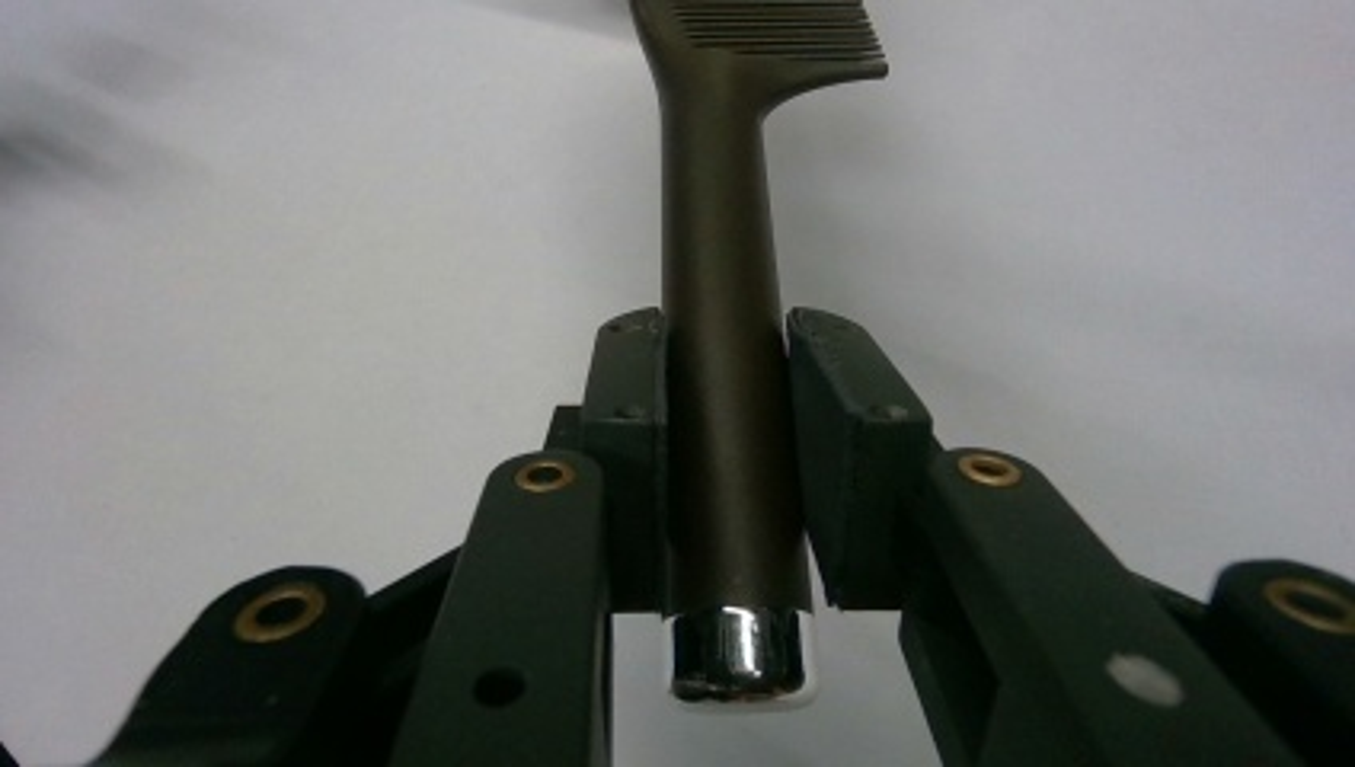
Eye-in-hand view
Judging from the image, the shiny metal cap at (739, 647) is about 0.015 m long.
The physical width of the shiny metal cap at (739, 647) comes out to 0.010 m.
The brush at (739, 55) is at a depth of 0.125 m.
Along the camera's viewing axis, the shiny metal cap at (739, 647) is 0.073 m out.
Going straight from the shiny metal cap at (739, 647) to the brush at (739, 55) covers 0.101 m.
